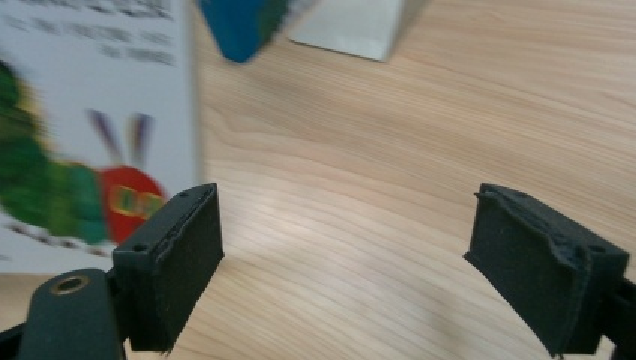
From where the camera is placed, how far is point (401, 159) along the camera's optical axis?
0.581ft

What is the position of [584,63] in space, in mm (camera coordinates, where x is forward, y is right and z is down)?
(192, 159, -69)

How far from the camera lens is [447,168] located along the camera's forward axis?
6.65 inches

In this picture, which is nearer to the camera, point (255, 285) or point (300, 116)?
point (255, 285)

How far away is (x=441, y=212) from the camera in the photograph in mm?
157

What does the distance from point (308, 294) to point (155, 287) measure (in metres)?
0.092

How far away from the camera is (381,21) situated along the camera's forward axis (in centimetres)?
24.7

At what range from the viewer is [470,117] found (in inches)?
7.27

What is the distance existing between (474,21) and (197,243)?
243mm

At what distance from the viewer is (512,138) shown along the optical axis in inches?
6.79

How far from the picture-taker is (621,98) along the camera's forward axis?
0.572 feet

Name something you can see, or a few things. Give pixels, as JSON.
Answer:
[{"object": "caterpillar cover", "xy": [81, 150]}]

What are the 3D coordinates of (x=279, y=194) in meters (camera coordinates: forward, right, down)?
(0.179, -0.020, 0.008)

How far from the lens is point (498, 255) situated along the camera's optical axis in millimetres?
86

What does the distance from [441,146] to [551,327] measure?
120mm

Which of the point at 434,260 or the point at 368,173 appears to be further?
the point at 368,173

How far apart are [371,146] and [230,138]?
0.293 ft

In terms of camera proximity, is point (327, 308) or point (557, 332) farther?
point (327, 308)
